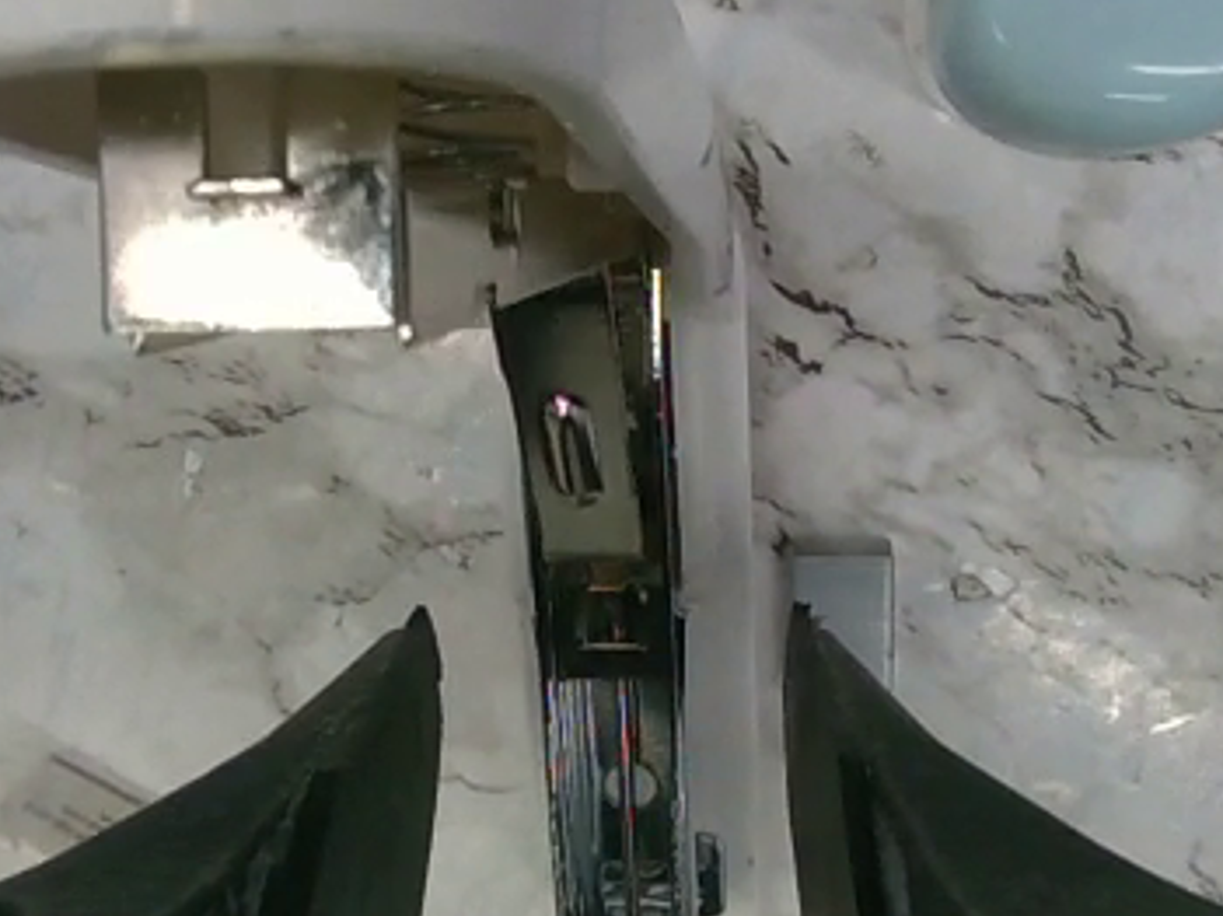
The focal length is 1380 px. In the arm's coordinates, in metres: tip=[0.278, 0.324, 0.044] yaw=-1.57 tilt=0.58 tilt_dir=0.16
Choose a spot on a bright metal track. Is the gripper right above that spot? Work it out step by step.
Bright metal track: pixel (599, 683)
Going straight down, the gripper lands at: (610, 660)
Gap right in the picture ≈ -0.001 m
Gap up in the picture ≈ -0.001 m
Picture right, in the arm's axes = (cos(yaw), sin(yaw)) = (cos(-1.57), sin(-1.57)) = (0.001, -1.000)
Picture up, in the arm's axes = (-sin(yaw), cos(yaw)) = (1.000, 0.001)
Move = gap right · picture right + gap up · picture up = -0.001 · (0.001, -1.000) + (-0.001) · (1.000, 0.001) = (-0.001, 0.001) m
Target = tip + move = (0.278, 0.324) + (-0.001, 0.001) = (0.277, 0.325) m
Distance to move = √((-0.001)² + 0.001²) = 0.001 m
Lined up (within 0.02 m)? 0.001 < 0.02, so yes
